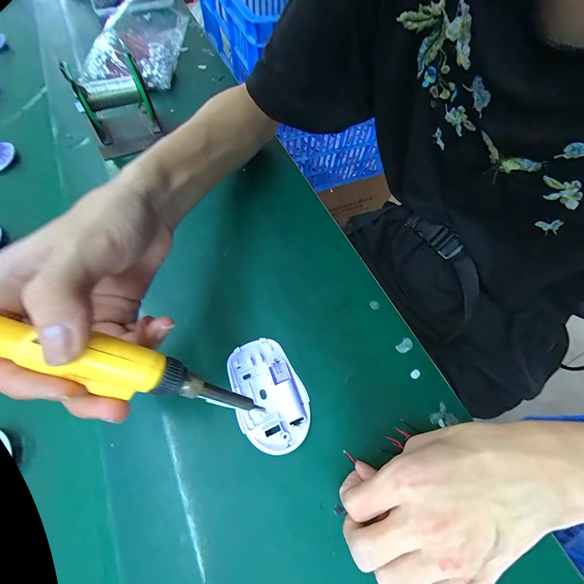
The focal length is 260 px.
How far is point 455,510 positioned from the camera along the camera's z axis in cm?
15.3

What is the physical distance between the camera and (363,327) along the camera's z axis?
27.9 centimetres

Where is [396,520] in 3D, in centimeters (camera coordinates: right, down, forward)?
(6.4, 14.0, 15.9)

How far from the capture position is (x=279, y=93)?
0.289 m

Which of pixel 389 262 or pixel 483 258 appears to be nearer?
pixel 483 258

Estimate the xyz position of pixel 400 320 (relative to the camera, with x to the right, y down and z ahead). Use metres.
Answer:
(0.119, 0.031, 0.285)

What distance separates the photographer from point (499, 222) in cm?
27.8

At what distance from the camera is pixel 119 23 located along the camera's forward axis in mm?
415

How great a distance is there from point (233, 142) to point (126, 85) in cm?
18.4

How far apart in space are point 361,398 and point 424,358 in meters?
0.082

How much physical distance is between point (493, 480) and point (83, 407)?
0.236 m

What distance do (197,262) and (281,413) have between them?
0.602ft

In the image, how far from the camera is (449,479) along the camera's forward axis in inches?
6.28

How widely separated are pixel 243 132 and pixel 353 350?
26.5cm

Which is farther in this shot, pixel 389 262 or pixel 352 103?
pixel 389 262

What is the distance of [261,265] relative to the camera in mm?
321

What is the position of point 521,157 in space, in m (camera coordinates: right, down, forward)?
(0.187, -0.110, 0.213)

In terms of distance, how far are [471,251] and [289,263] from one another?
227 mm

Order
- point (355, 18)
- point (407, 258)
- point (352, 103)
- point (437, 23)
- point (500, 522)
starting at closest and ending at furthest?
point (500, 522) → point (437, 23) → point (355, 18) → point (352, 103) → point (407, 258)

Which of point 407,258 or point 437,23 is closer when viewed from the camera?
point 437,23

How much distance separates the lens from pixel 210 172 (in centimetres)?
24.3

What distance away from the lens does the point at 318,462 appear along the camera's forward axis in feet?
0.722

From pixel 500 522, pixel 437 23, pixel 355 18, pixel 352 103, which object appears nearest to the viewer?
pixel 500 522
